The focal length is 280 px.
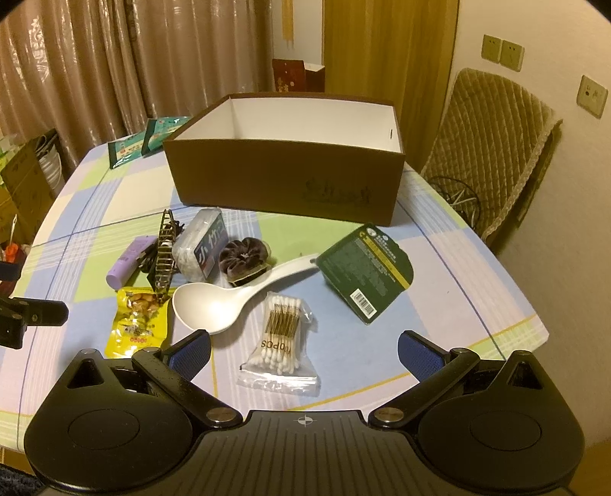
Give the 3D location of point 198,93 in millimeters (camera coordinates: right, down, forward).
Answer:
(-590, -936, 1300)

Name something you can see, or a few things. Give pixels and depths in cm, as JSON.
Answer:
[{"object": "padded chair", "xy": [492, 152], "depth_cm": 67.5}, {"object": "swab bag", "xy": [280, 339], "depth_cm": 25.0}]

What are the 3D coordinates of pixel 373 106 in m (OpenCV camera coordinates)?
(0.128, -0.291, 0.467)

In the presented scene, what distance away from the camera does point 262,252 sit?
319 millimetres

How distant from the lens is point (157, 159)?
1.830ft

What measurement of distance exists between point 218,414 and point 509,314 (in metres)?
0.356

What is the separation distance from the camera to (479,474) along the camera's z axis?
0.034 metres

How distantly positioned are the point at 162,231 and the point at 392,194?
283 mm

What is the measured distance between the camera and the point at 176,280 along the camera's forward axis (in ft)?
1.085

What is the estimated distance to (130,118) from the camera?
1.208 metres

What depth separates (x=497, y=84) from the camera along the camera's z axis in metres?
0.576

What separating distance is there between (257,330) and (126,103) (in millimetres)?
1555

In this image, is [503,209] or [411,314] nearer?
[411,314]

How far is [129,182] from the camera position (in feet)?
1.646

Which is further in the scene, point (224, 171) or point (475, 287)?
point (224, 171)

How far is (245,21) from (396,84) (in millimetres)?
917

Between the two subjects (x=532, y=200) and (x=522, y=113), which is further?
(x=532, y=200)

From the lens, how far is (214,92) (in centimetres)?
133.4
